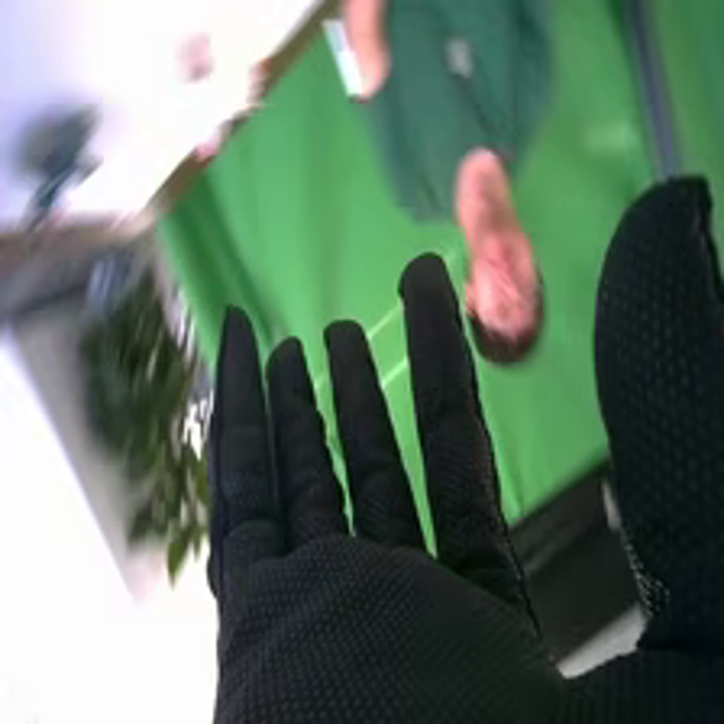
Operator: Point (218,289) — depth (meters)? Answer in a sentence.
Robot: From the lens, point (218,289) is about 1.310 m away.
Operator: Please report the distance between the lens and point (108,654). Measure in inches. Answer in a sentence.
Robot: Point (108,654) lies at roughly 90.6 in from the camera.
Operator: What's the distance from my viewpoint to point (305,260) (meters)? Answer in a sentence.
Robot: The range from the camera to point (305,260) is 1.269 m.
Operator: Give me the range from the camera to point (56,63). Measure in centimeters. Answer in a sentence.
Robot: Seen from the camera, point (56,63) lies at a depth of 16.7 cm.
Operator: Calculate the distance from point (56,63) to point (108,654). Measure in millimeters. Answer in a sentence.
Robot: The 3D distance between point (56,63) and point (108,654) comes to 2841 mm.
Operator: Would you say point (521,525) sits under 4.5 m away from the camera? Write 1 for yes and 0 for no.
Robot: 1
